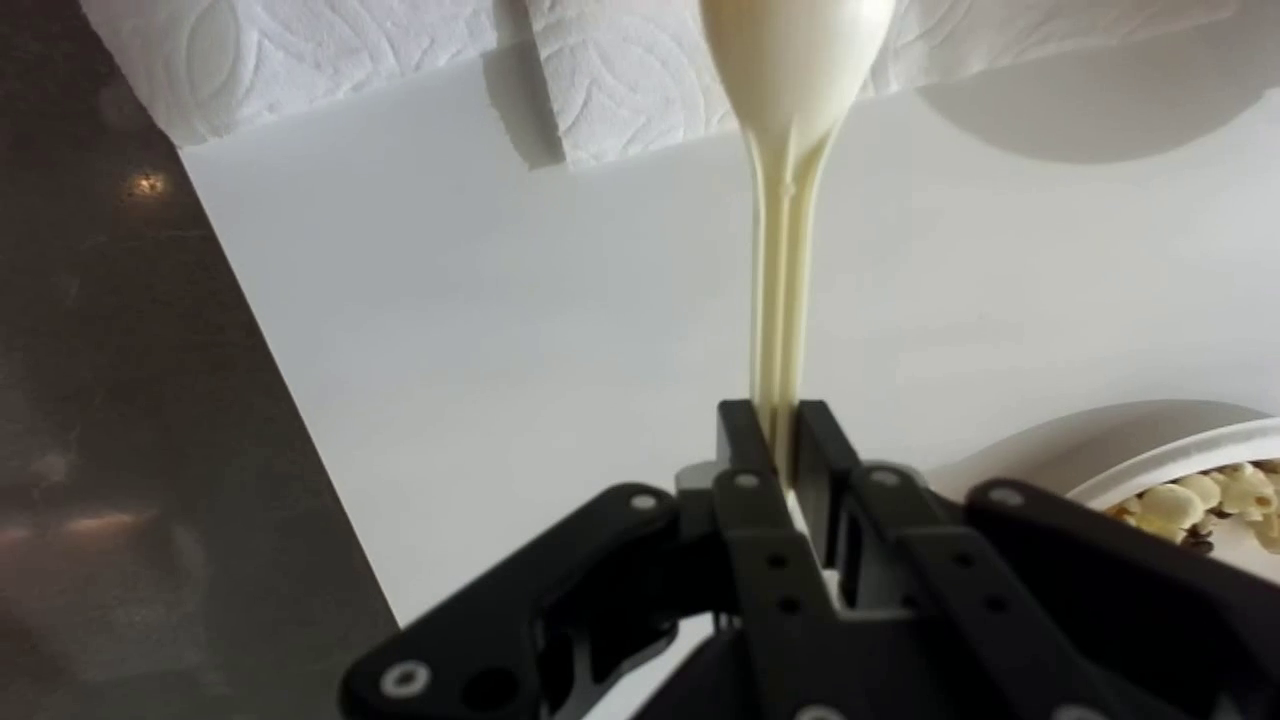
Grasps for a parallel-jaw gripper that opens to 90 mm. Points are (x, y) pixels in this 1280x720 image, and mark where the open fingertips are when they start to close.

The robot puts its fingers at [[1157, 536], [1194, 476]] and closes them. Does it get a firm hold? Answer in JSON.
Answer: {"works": true}

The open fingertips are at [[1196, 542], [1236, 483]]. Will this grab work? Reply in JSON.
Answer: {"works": false, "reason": "misses"}

